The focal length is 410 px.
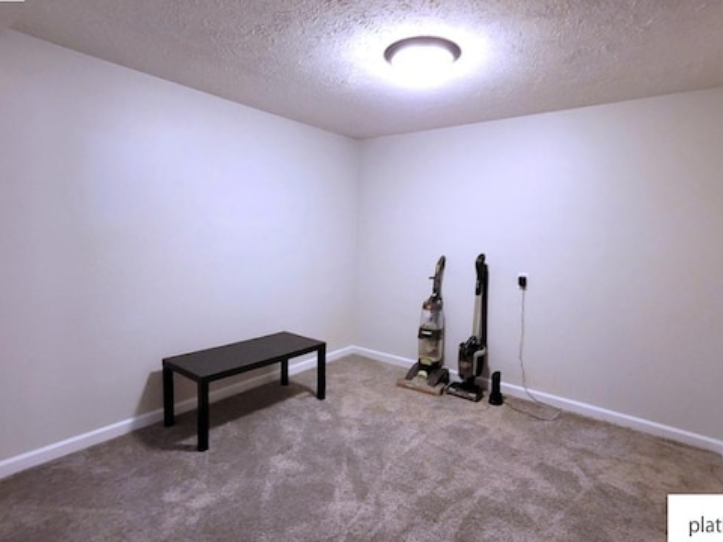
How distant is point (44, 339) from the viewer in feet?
7.63

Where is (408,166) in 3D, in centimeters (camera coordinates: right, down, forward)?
(46, -100, 394)

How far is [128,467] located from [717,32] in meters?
3.65

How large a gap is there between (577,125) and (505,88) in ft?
2.50

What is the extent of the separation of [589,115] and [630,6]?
4.54 ft

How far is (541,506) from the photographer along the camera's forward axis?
6.64 feet

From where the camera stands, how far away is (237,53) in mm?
2236

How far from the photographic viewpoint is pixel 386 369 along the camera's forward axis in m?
4.01

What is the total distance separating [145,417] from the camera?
110 inches

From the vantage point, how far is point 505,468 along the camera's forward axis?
2.34m

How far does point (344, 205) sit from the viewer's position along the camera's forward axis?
13.9ft

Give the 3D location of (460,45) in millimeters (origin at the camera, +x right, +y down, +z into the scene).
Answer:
(493, -1120, 2048)

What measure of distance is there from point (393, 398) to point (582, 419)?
4.59ft

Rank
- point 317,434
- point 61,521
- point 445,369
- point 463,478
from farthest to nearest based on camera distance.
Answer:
point 445,369
point 317,434
point 463,478
point 61,521

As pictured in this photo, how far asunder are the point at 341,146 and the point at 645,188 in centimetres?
261

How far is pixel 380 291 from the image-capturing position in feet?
14.0

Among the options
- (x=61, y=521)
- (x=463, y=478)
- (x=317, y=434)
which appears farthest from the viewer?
(x=317, y=434)

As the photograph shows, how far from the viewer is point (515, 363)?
340 cm

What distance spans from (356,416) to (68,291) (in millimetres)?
1987

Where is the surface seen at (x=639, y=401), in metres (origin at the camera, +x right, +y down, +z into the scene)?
(1.94, 0.91, 2.85)

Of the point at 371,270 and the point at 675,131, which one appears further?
the point at 371,270

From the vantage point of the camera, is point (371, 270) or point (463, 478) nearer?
point (463, 478)

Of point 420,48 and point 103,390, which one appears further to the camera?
point 103,390
